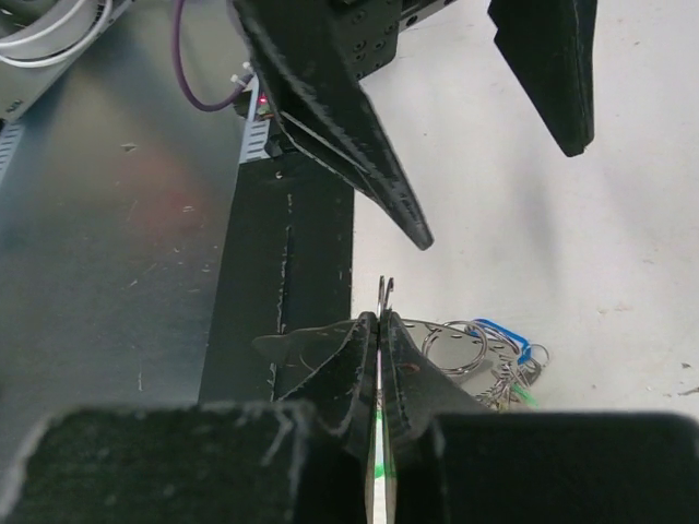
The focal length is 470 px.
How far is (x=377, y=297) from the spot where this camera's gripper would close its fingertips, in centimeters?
23.4

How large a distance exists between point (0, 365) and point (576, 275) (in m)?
0.53

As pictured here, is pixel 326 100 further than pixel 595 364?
No

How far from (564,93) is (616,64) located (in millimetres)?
310

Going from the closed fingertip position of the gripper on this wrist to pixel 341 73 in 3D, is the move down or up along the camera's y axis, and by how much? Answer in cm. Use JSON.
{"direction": "up", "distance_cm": 7.6}

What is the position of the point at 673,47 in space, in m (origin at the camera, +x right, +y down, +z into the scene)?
(0.294, -0.195, 0.405)

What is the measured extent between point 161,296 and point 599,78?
452 mm

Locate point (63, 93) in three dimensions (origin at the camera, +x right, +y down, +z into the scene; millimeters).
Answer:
(-381, -226, 659)

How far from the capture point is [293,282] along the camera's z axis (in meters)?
0.41

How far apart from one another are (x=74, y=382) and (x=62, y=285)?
0.370ft

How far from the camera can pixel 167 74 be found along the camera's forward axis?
61.0 cm

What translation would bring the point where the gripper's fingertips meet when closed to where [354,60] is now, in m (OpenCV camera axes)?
(-0.008, -0.100, 0.041)

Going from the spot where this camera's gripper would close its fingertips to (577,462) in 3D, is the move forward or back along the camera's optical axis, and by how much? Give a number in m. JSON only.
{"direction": "back", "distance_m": 0.119}

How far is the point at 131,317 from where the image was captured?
45.3 cm

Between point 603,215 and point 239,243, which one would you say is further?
point 239,243

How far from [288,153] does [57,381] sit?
0.992 ft

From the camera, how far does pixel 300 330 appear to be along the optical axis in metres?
0.39

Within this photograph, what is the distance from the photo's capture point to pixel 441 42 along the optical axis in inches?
19.45

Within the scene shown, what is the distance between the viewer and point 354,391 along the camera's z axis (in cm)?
8.4

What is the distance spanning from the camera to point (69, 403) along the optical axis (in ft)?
1.41

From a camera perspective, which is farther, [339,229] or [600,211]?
[339,229]

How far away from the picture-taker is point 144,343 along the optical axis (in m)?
0.43

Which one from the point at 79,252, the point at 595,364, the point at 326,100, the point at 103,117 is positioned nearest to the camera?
the point at 326,100

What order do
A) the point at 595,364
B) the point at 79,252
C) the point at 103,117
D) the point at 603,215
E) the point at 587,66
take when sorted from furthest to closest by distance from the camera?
the point at 103,117 → the point at 79,252 → the point at 603,215 → the point at 595,364 → the point at 587,66

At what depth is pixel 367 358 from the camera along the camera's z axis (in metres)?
0.10

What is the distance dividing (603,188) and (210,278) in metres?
0.35

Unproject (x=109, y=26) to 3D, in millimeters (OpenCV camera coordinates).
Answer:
(-342, -338, 701)
